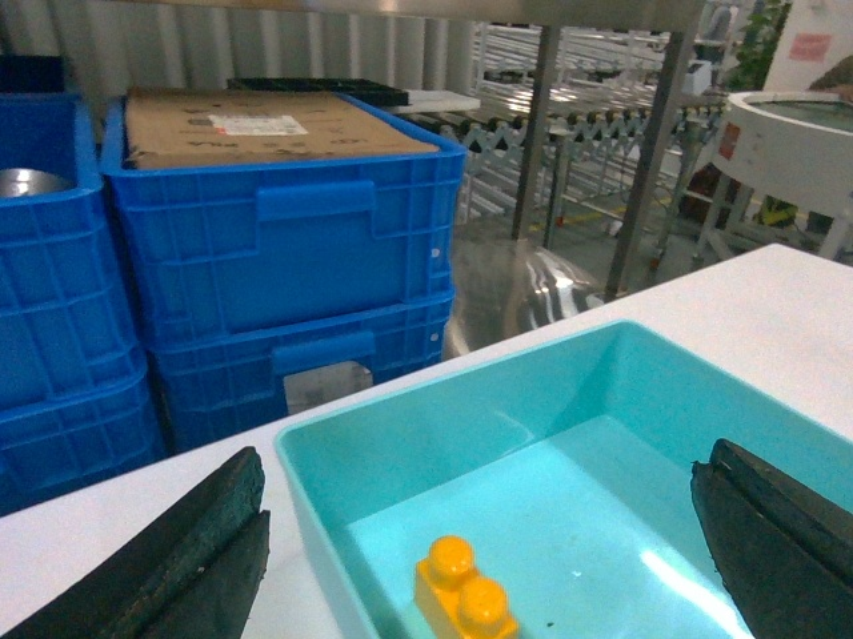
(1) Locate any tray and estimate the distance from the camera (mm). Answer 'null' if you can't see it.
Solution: (x=441, y=385), 377 mm
